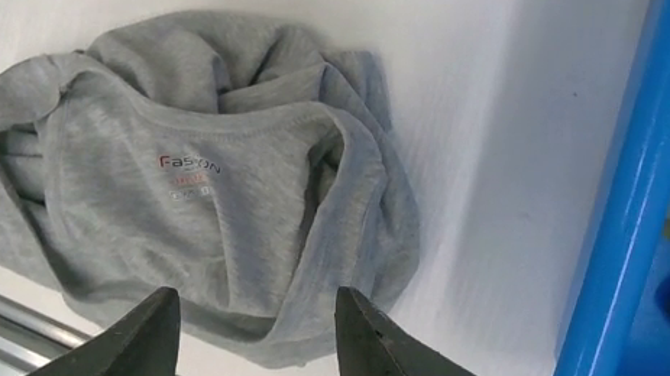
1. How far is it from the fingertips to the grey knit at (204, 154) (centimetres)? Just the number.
14.4
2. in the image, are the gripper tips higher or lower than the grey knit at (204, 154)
lower
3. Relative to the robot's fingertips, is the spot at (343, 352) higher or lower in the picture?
lower
